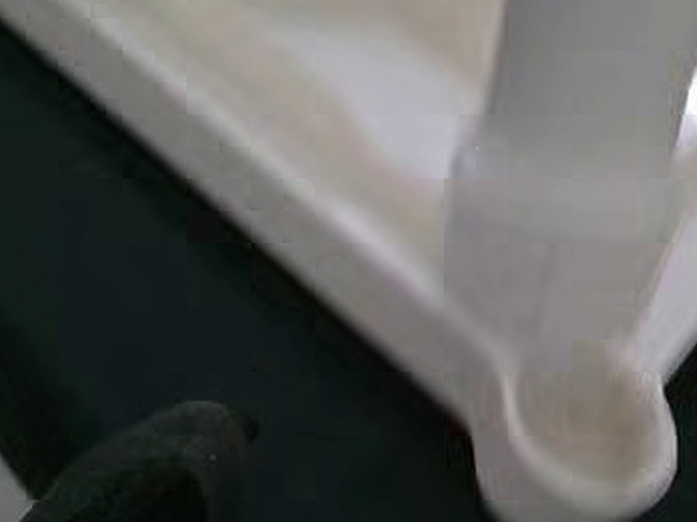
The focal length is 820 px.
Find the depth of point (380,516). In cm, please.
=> 19.0 cm.
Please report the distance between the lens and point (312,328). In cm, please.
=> 22.3 cm.
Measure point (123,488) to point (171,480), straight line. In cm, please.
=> 0.5 cm.
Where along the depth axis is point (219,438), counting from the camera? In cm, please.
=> 9.2 cm.
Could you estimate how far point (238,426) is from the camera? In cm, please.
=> 9.9 cm.
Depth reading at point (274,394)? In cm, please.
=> 21.0 cm.
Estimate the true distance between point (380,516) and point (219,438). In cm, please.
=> 10.9 cm.
